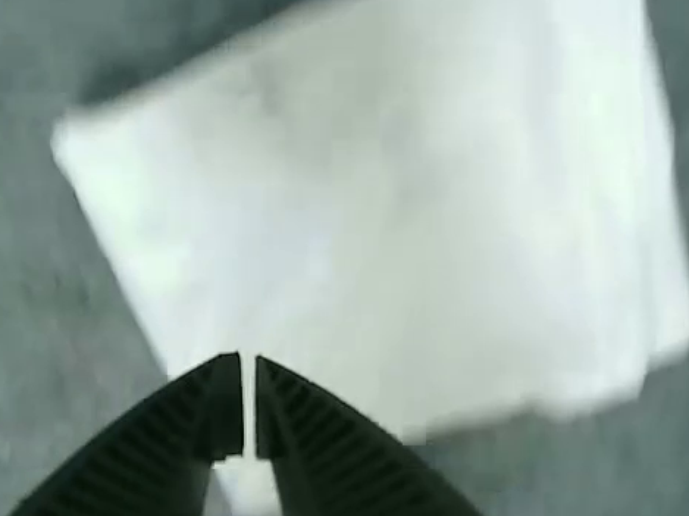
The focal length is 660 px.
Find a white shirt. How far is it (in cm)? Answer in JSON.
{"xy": [403, 199], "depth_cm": 21.8}
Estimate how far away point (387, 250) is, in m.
0.222
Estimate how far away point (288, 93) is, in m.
0.212
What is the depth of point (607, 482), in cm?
23.9
